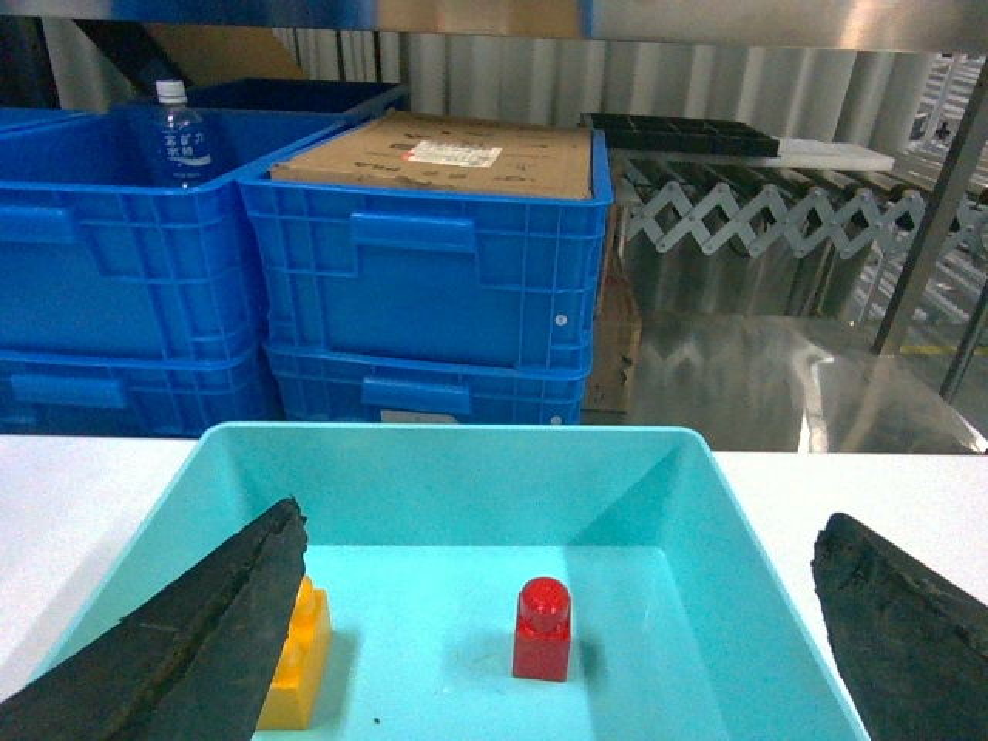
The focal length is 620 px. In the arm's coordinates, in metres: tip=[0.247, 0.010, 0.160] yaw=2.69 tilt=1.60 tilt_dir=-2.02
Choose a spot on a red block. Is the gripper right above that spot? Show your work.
Red block: pixel (541, 630)
Going straight down, the gripper lands: below the picture
Offset right in the picture ≈ 0.013 m
Offset up in the picture ≈ 0.155 m
Picture right, in the arm's axes = (cos(yaw), sin(yaw)) = (cos(2.69), sin(2.69)) = (-0.900, 0.436)
Picture up, in the arm's axes = (-sin(yaw), cos(yaw)) = (-0.436, -0.900)
Move = offset right * picture right + offset up * picture up = 0.013 * (-0.900, 0.436) + 0.155 * (-0.436, -0.900) = (-0.079, -0.134) m
Target = tip + move = (0.247, 0.010) + (-0.079, -0.134) = (0.168, -0.124) m
Length of the move = sqrt((-0.079)^2 + (-0.134)^2) = 0.156 m
Lined up (within 0.02 m)? 0.156 >= 0.02, so no
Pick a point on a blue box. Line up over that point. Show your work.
Blue box: pixel (450, 465)
Going straight down, the gripper lands: below the picture
Offset right in the picture ≈ -0.045 m
Offset up in the picture ≈ 0.256 m
Picture right, in the arm's axes = (cos(yaw), sin(yaw)) = (cos(2.69), sin(2.69)) = (-0.900, 0.436)
Picture up, in the arm's axes = (-sin(yaw), cos(yaw)) = (-0.436, -0.900)
Move = offset right * picture right + offset up * picture up = -0.045 * (-0.900, 0.436) + 0.256 * (-0.436, -0.900) = (-0.071, -0.250) m
Target = tip + move = (0.247, 0.010) + (-0.071, -0.250) = (0.176, -0.240) m
Length of the move = sqrt((-0.071)^2 + (-0.250)^2) = 0.260 m
Lined up before the move (within 0.02 m)? 0.260 >= 0.02, so no
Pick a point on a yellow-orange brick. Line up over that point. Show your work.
Yellow-orange brick: pixel (297, 666)
Going straight down, the gripper lands: below the picture
Offset right in the picture ≈ -0.110 m
Offset up in the picture ≈ 0.124 m
Picture right, in the arm's axes = (cos(yaw), sin(yaw)) = (cos(2.69), sin(2.69)) = (-0.900, 0.436)
Picture up, in the arm's axes = (-sin(yaw), cos(yaw)) = (-0.436, -0.900)
Move = offset right * picture right + offset up * picture up = -0.110 * (-0.900, 0.436) + 0.124 * (-0.436, -0.900) = (0.045, -0.160) m
Target = tip + move = (0.247, 0.010) + (0.045, -0.160) = (0.292, -0.150) m
Length of the move = sqrt(0.045^2 + (-0.160)^2) = 0.166 m
Lined up before the move (within 0.02 m)? 0.166 >= 0.02, so no
